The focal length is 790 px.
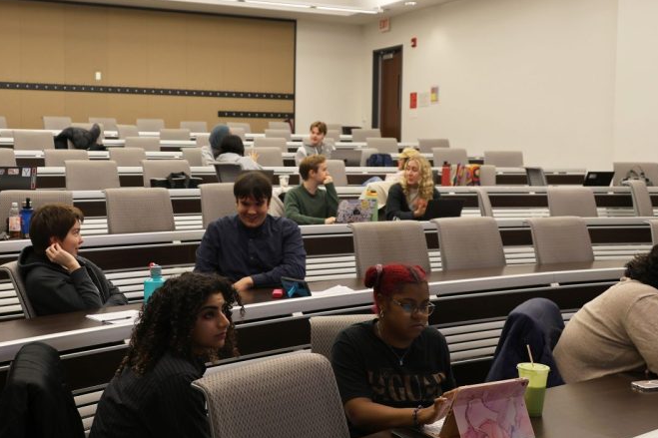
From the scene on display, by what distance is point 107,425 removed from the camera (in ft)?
6.87

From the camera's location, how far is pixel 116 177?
6.74 m

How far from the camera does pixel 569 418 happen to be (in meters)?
2.28

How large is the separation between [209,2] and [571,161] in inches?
289

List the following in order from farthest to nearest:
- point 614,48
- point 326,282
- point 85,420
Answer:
point 614,48, point 326,282, point 85,420

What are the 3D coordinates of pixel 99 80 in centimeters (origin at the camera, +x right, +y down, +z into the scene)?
(-466, -282, 1562)

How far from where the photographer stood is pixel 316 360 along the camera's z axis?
2.00 m

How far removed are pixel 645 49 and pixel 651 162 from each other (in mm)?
1613

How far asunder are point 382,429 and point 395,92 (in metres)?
15.0

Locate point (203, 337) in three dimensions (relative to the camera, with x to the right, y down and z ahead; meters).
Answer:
(-0.36, 0.34, 2.24)

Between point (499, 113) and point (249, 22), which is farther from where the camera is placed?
point (249, 22)

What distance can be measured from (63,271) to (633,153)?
9.40m

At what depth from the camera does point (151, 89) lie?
52.9 feet

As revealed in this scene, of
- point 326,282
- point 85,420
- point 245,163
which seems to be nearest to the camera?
point 85,420

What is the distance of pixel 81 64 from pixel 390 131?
6647 mm

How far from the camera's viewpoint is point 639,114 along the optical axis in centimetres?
1092

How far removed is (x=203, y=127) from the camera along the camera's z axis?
14.3 m

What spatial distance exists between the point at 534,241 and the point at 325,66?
13.6 metres

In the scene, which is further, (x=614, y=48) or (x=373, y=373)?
(x=614, y=48)

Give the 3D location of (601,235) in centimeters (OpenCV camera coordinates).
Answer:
(201, 12, 601)

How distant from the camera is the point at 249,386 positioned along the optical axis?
5.94ft

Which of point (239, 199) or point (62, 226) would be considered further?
point (239, 199)

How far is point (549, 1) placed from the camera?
12809 mm
